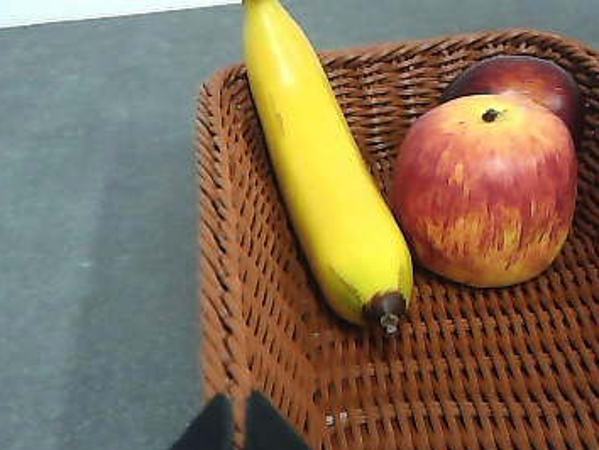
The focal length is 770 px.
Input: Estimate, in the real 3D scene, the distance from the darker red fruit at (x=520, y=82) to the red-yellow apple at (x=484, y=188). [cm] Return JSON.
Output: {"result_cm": 7.7}
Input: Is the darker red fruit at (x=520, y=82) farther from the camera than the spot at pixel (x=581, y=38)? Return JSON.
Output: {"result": false}
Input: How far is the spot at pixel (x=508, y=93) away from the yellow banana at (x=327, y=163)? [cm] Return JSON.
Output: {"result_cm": 8.3}
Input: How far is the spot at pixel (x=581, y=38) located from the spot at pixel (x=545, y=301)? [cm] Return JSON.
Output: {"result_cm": 32.6}
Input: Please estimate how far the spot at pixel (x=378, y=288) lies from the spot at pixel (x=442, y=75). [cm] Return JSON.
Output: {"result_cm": 18.0}
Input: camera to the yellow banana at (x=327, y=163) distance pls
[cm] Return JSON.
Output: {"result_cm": 32.3}
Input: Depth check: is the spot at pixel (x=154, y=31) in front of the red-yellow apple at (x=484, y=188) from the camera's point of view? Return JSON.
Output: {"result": false}
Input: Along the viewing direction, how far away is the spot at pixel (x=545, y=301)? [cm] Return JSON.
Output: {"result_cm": 31.4}
